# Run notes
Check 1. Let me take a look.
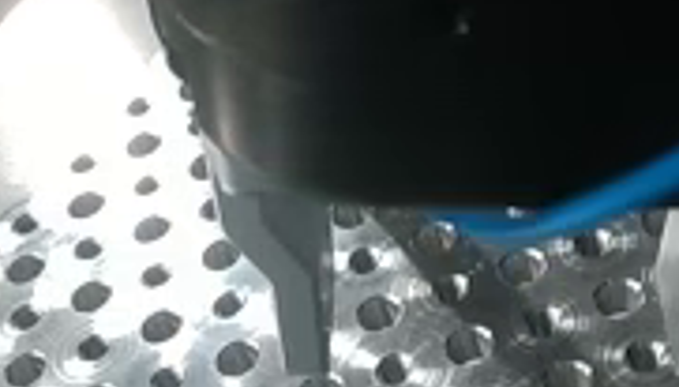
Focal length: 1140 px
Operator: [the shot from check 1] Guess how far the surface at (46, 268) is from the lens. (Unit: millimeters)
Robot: 249 millimeters.
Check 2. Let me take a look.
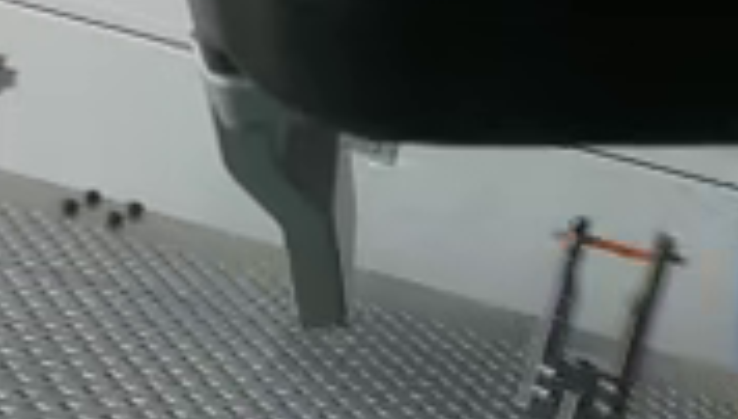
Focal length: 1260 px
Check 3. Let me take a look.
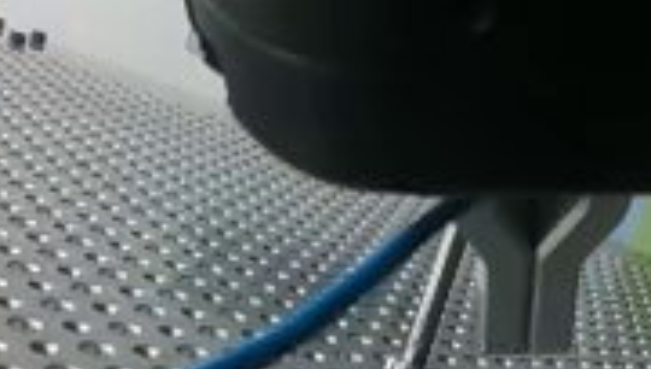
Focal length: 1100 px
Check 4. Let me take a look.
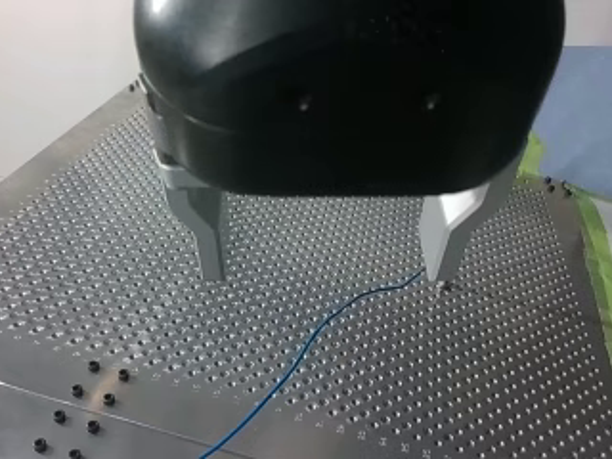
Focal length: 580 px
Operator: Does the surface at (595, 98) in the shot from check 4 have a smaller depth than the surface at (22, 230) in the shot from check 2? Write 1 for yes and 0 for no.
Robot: 0
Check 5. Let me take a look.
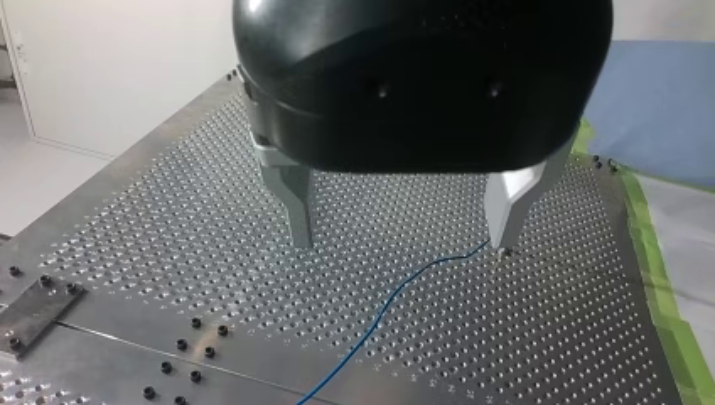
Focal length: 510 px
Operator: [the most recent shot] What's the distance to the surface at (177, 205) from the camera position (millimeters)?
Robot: 705 millimeters.
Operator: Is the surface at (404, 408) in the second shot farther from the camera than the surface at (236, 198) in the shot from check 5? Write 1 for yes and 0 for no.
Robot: 0
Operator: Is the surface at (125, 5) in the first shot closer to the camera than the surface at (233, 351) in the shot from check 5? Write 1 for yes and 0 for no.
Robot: 1
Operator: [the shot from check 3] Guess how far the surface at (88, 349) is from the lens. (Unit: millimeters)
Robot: 301 millimeters.
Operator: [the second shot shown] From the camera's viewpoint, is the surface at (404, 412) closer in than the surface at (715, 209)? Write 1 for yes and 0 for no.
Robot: 1
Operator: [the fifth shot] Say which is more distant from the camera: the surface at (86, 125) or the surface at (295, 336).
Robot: The surface at (86, 125).
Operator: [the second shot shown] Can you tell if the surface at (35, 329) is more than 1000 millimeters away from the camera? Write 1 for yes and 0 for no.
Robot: 0
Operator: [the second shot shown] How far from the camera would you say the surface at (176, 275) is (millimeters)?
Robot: 734 millimeters.
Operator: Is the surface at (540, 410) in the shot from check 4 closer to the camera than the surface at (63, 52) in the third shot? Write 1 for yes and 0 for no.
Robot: 1
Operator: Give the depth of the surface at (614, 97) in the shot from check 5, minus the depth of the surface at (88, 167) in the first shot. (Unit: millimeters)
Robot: 1006 millimeters.
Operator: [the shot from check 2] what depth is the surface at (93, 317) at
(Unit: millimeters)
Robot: 653 millimeters.
